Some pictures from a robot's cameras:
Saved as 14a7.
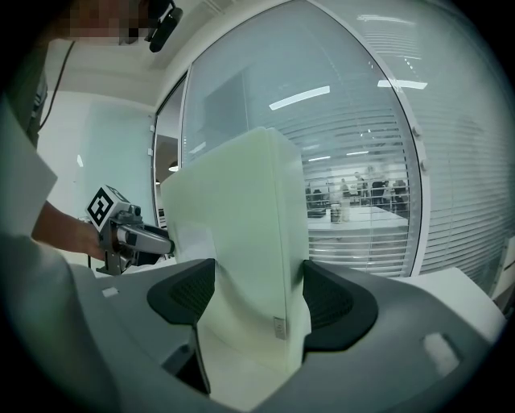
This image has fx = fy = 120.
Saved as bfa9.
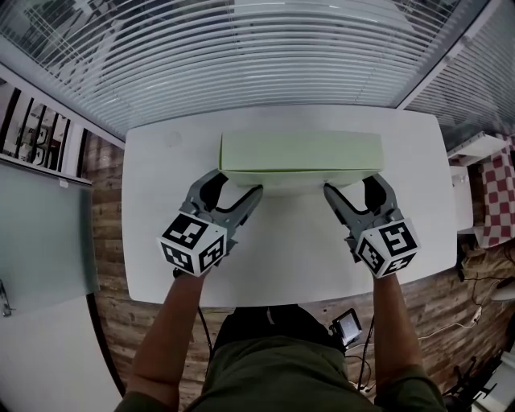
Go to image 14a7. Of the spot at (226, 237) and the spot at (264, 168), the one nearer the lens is the spot at (264, 168).
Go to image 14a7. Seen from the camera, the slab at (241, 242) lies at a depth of 0.08 metres.
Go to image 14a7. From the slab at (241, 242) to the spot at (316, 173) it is 0.34 metres.
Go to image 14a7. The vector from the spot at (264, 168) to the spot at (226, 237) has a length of 0.06 metres.
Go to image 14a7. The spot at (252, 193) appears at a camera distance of 0.07 metres.
